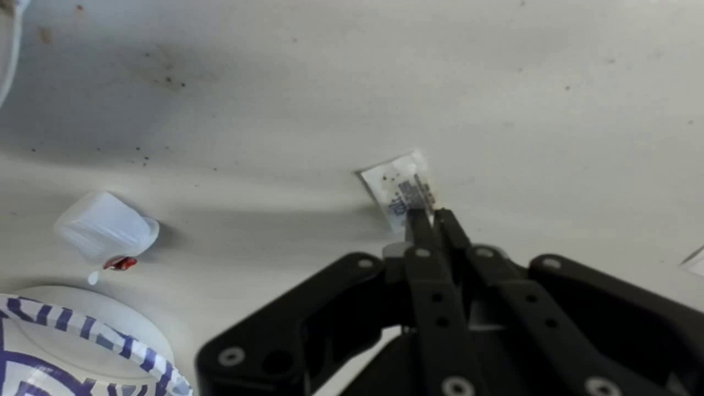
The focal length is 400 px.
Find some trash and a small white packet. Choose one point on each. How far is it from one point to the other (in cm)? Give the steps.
Trash: pixel (111, 234), depth: about 18.0 cm
Small white packet: pixel (397, 180), depth: about 17.3 cm
Difference across the image: about 12.9 cm
Depth difference = 18.0 - 17.3 = 0.7 cm
Total distance = sqrt(difference across the image^2 + depth difference^2) = sqrt(12.9^2 + 0.7^2) = 12.9 cm
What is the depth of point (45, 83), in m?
0.16
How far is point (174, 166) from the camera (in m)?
0.18
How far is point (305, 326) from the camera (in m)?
0.10
